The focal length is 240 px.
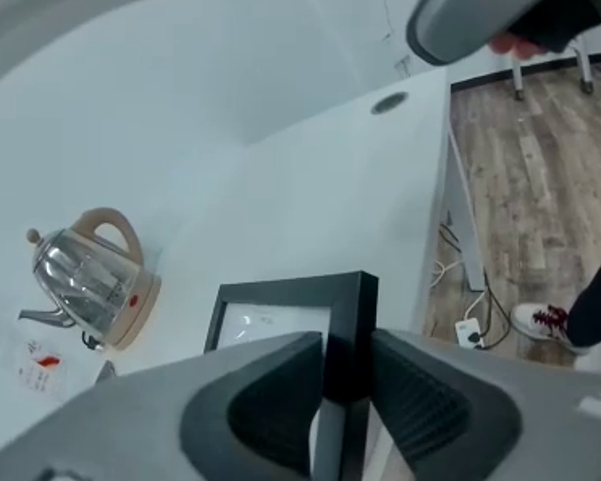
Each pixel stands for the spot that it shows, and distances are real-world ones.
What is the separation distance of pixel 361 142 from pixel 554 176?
4.047ft

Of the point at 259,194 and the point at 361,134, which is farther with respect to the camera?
the point at 259,194

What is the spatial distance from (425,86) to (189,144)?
589mm

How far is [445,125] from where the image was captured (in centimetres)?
23.9

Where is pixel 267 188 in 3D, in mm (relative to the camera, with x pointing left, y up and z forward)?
(58, 89, 416)

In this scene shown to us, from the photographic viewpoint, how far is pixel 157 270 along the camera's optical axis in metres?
0.509

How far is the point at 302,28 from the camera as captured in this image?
92.3cm

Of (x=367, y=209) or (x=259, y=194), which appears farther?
(x=259, y=194)

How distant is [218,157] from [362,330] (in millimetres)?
694

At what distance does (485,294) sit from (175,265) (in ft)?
3.245

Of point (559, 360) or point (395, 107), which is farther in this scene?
point (559, 360)

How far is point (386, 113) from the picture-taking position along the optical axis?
12.88 inches

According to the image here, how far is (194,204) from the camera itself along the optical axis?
2.091 feet

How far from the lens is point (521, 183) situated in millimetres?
879

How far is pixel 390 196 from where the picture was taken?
223mm

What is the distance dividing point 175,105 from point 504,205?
134.4 centimetres

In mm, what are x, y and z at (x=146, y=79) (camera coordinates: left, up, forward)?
(418, 399, 524)

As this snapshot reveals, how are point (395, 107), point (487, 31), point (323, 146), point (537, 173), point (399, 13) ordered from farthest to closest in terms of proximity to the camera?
point (399, 13) → point (537, 173) → point (323, 146) → point (395, 107) → point (487, 31)

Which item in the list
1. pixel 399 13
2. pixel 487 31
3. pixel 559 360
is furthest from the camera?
pixel 399 13

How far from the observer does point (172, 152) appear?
592 millimetres

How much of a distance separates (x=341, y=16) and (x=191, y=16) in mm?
1026

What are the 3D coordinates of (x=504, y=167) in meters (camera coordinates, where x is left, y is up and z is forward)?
(-1.085, 0.387, 0.987)

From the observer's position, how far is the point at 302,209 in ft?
0.992
